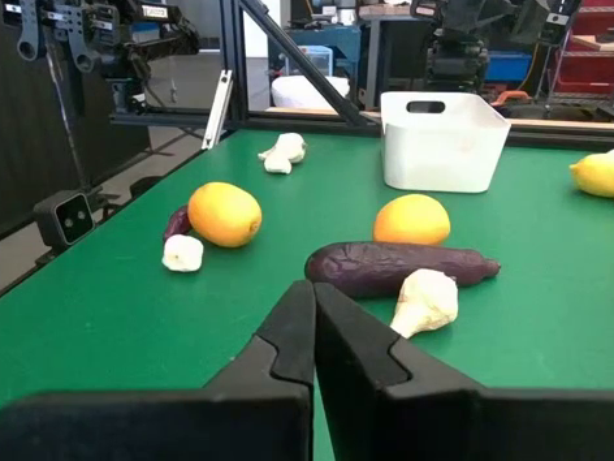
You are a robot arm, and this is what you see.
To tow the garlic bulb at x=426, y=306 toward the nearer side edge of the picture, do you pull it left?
no
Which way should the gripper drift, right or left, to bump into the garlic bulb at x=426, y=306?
right
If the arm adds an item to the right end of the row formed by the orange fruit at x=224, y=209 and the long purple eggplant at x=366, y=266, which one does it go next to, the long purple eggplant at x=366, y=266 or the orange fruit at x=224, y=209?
the long purple eggplant
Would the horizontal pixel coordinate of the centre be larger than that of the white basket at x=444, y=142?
no
